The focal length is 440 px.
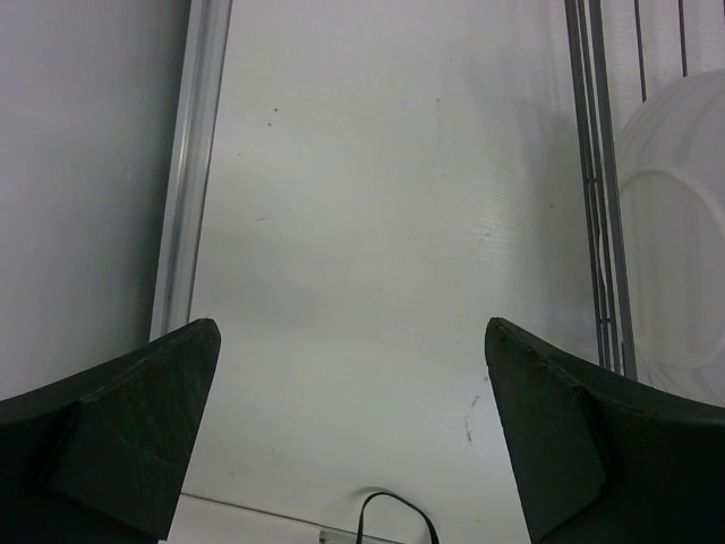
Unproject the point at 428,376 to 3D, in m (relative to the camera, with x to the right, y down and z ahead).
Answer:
(0.054, 0.084, 0.378)

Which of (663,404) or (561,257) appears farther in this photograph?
(561,257)

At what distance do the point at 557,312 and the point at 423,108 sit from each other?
19.7 cm

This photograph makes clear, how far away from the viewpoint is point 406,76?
34.7 centimetres

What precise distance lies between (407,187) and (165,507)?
0.960 feet

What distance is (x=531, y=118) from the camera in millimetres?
343

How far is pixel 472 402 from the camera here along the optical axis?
37.8 centimetres

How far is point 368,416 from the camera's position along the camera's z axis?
388mm

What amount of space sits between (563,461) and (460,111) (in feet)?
1.012

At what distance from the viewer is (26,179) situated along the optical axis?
0.318 metres

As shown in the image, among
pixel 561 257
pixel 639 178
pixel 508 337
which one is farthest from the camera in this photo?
pixel 561 257

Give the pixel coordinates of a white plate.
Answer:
(680,227)

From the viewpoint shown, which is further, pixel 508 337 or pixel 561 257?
pixel 561 257

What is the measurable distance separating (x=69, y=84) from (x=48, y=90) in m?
0.020

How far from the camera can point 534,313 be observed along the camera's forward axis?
14.27 inches

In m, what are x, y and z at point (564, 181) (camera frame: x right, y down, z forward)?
(0.157, -0.076, 0.347)

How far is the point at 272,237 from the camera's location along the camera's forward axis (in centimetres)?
37.5

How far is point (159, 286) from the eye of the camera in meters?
0.420
